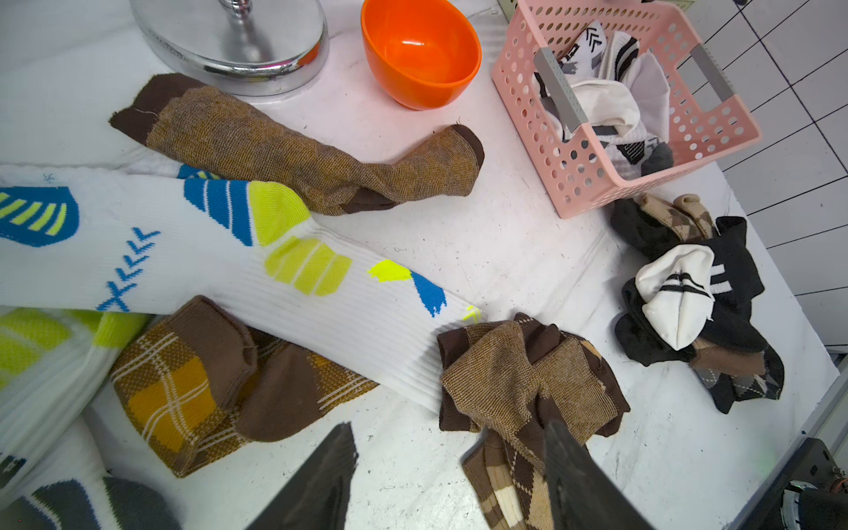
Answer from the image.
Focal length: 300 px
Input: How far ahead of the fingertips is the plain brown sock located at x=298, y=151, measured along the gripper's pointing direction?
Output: 16.5 centimeters
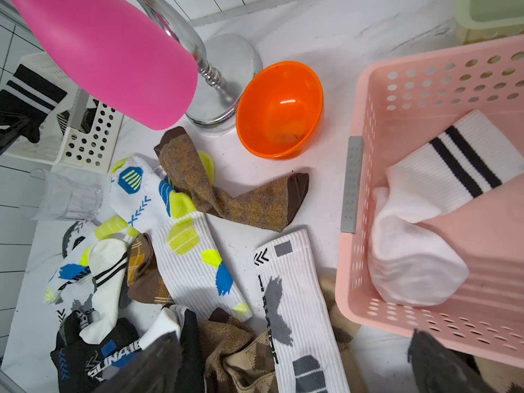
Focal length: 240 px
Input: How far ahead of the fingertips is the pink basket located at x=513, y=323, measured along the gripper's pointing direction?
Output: 8.6 centimeters
